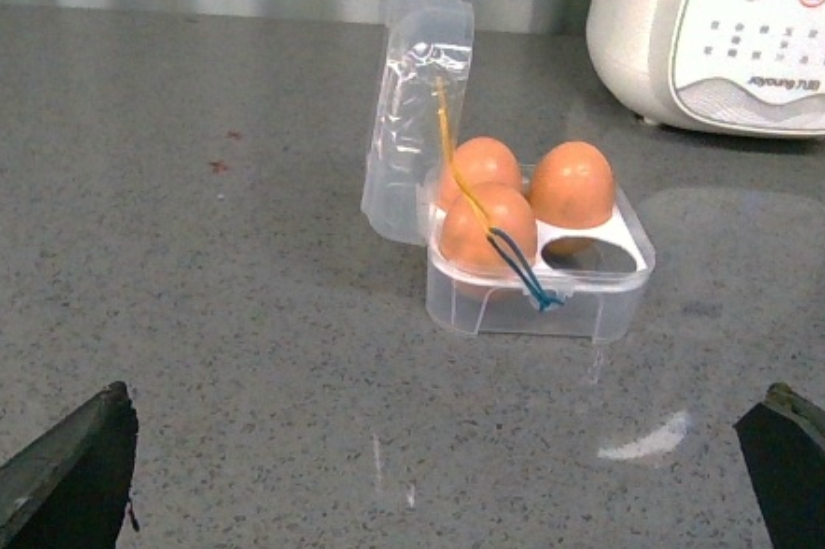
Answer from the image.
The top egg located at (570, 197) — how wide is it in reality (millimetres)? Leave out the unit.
39
